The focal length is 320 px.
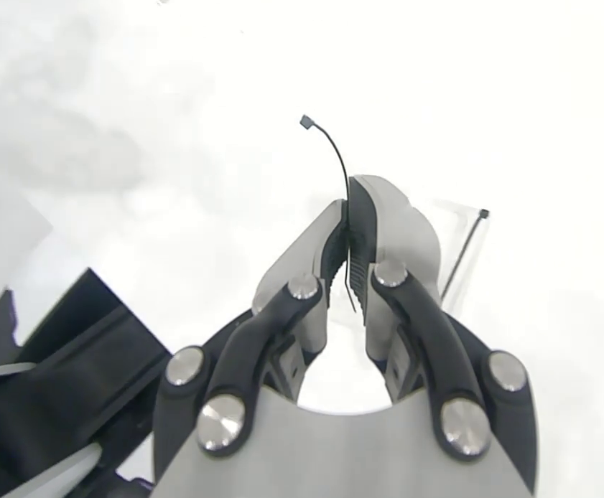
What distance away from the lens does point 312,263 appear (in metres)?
0.094

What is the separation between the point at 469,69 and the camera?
19.5 centimetres

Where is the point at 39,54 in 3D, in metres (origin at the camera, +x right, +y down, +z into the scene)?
(-0.229, -0.174, 0.293)

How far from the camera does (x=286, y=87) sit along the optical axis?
23.4 cm

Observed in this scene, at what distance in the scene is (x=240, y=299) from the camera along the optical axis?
266 mm

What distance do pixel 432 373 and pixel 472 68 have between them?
0.219 meters

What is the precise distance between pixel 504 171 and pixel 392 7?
0.146 metres

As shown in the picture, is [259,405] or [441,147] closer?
[259,405]

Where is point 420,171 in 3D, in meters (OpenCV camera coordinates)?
(0.085, -0.056, 0.214)

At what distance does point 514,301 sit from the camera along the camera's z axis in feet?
0.681

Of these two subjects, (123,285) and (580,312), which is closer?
(580,312)

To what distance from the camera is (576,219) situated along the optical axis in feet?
0.621

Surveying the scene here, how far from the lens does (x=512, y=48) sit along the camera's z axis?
185 millimetres

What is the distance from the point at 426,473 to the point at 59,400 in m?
0.766

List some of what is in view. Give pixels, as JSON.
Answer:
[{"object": "thin black zip tie", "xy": [307, 123]}]

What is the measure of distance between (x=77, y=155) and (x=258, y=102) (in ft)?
0.544

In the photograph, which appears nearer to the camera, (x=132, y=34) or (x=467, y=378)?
(x=467, y=378)

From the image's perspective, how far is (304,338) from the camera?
0.086 meters
